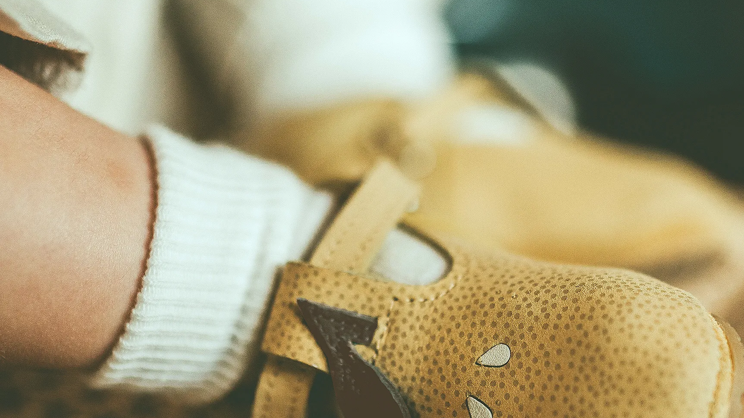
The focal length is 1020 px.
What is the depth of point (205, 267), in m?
0.183
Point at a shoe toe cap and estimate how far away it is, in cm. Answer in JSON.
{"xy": [566, 415], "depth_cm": 16.1}
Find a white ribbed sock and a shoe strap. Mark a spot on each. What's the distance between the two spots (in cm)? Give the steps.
White ribbed sock: pixel (223, 267), depth: about 18.5 cm
Shoe strap: pixel (285, 318), depth: about 18.1 cm
Gap in the image plane: about 1.5 cm
Depth gap = 18.5 - 18.1 = 0.4 cm
Distance = sqrt(gap in the image plane^2 + depth gap^2) = sqrt(1.5^2 + 0.4^2) = 1.6 cm
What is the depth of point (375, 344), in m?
0.178
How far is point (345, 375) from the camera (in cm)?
17.6
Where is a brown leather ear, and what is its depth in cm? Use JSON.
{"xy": [365, 391], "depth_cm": 17.5}
